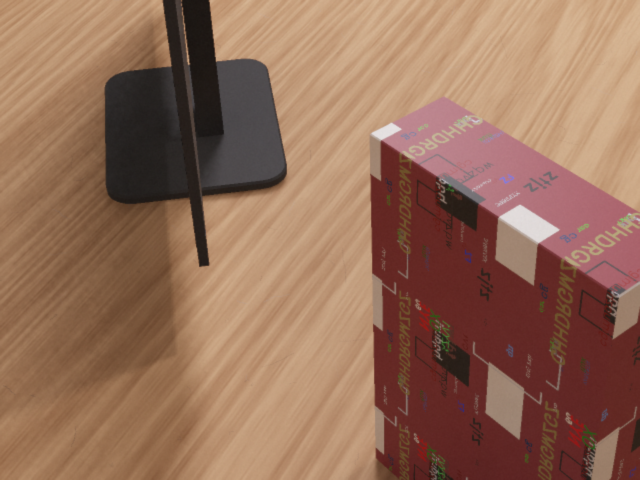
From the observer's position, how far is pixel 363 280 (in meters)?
1.063

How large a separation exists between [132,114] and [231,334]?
1.080 feet

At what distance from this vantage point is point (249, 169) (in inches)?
46.20

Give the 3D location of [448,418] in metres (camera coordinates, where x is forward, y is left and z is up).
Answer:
(0.801, -0.082, -0.114)

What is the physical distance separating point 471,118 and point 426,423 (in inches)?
8.43

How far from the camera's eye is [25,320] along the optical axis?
104.2cm

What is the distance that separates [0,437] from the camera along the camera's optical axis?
37.17 inches

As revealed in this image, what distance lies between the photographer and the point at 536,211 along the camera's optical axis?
2.187 ft

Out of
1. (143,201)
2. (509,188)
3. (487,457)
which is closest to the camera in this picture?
(509,188)

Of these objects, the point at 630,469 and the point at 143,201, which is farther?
the point at 143,201

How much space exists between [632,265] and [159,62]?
0.812 metres

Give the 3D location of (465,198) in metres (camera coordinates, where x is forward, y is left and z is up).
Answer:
(0.680, -0.079, 0.023)

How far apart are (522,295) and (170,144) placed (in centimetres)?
60.2

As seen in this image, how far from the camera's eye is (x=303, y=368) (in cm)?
98.6

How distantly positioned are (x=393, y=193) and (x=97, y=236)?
0.457 m

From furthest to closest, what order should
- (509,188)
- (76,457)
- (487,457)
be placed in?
(76,457), (487,457), (509,188)

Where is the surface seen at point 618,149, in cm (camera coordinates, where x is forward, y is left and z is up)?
(119.1, -28.3, 8.6)

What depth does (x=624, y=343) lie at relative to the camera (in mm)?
643

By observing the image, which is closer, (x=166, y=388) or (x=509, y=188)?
(x=509, y=188)

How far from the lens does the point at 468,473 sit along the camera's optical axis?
81.2cm

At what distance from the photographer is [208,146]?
1205mm

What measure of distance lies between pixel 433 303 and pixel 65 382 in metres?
0.362

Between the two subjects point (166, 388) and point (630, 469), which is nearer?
point (630, 469)
